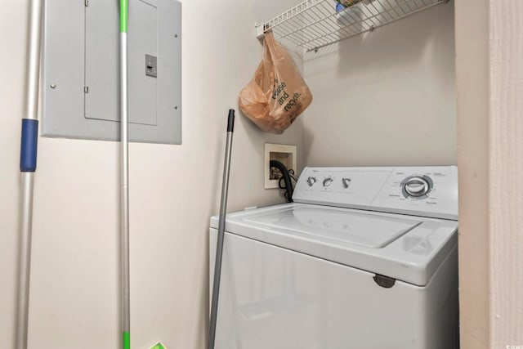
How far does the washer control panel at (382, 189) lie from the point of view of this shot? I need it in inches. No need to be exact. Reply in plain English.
46in.
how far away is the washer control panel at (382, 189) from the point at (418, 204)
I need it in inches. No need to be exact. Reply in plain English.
6in or so.
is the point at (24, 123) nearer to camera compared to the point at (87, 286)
Yep
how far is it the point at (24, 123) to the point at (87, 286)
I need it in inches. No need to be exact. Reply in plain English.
Around 20in, point to point.
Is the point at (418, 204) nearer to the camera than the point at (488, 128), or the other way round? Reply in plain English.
I'd say the point at (488, 128).
